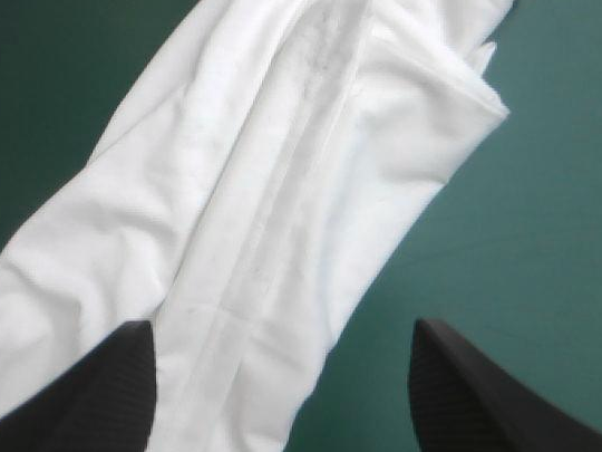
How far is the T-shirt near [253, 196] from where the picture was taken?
29.2 cm.
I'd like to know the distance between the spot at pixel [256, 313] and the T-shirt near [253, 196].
6.1 cm.
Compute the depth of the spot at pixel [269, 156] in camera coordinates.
29.3 cm.
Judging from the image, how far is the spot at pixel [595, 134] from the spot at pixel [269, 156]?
17.2 cm.
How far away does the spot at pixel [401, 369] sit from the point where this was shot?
28.9 cm.
